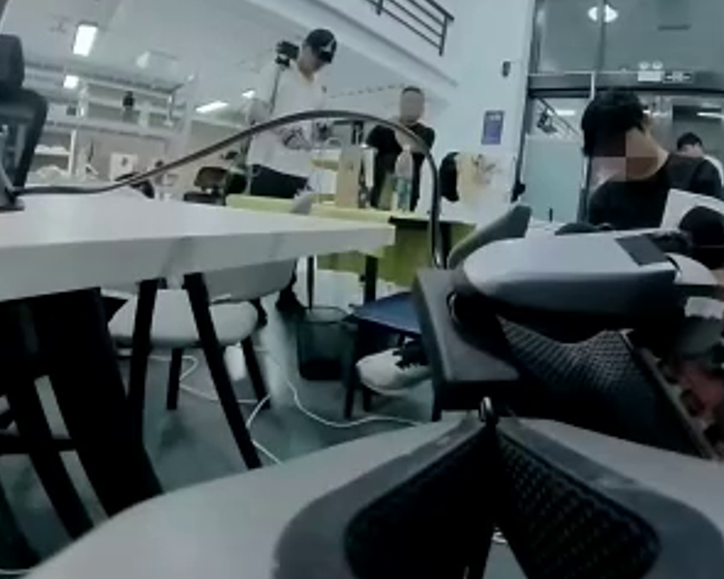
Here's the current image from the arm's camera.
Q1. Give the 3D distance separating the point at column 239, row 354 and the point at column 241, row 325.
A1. 3.1 feet.

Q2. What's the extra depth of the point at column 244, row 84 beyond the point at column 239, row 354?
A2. 6.5 feet.

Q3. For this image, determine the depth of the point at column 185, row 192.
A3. 9.9 feet.

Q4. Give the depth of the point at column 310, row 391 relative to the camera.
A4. 5.1 feet.

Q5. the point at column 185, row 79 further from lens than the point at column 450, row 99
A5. No.

